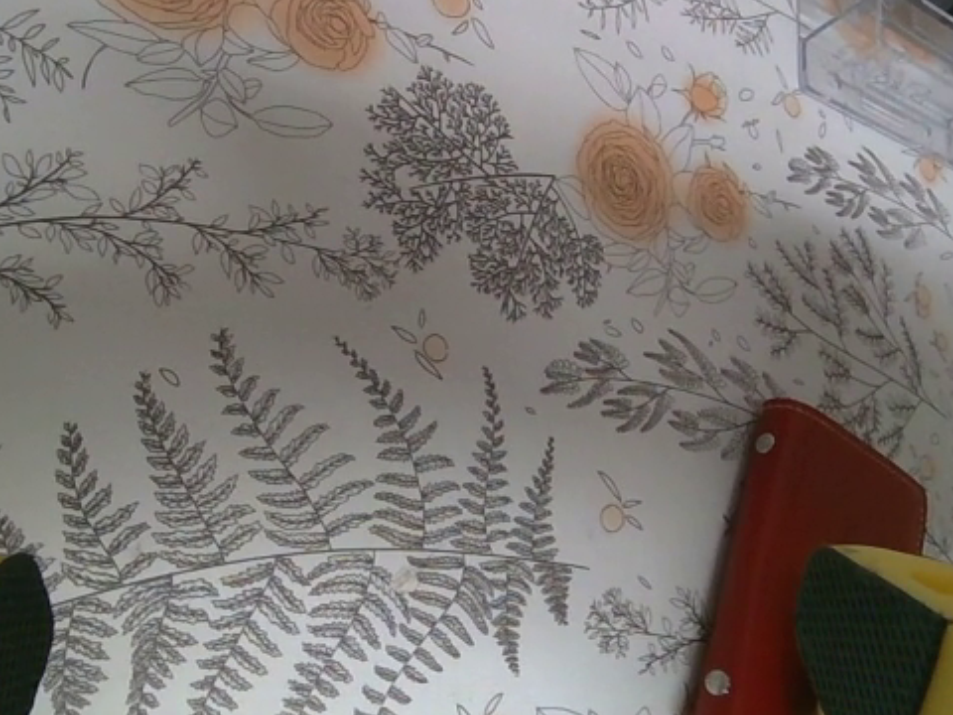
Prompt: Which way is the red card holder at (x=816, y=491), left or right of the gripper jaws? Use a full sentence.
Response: Horizontally, the red card holder is offset from the gripper to the right.

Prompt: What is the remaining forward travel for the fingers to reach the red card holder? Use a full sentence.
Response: To be level with the red card holder, the gripper must still advance 0.122 meters.

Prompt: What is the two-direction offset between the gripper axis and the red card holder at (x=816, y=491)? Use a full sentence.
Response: In the gripper's own frame, pointing the fingers straight at the red card holder at (x=816, y=491) calls for a shift of 0.127 meters right and 0.086 meters down.

